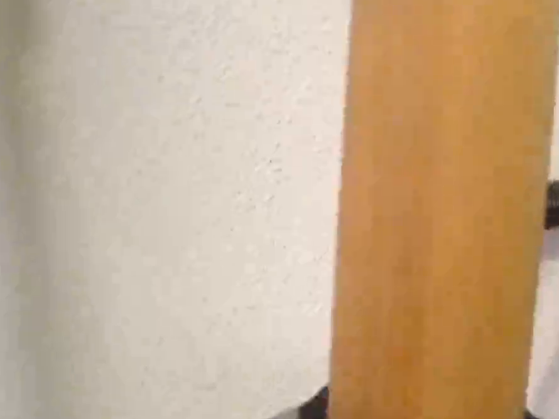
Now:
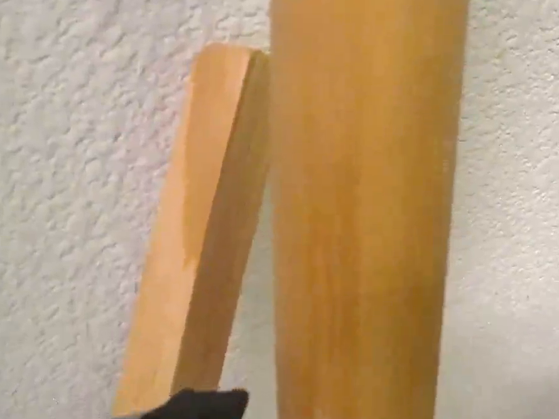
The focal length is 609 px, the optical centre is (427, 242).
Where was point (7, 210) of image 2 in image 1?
out of view
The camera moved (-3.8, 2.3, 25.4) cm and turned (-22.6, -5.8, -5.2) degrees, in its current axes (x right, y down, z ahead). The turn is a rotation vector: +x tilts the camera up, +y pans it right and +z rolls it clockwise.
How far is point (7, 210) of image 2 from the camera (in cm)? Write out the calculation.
Match in image 1: out of view, so can't triangulate
Depth by eye ≈ 16.1 cm
